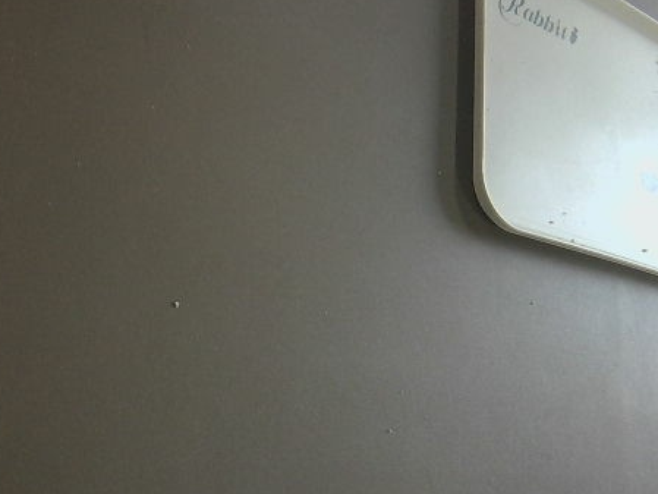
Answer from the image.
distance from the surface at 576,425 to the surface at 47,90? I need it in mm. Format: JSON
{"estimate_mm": 381}
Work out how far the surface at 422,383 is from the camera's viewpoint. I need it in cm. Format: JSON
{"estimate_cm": 39.1}
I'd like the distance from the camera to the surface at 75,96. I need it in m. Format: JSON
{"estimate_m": 0.301}
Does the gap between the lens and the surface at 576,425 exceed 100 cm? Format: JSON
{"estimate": false}
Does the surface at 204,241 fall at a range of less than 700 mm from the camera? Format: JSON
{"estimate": true}
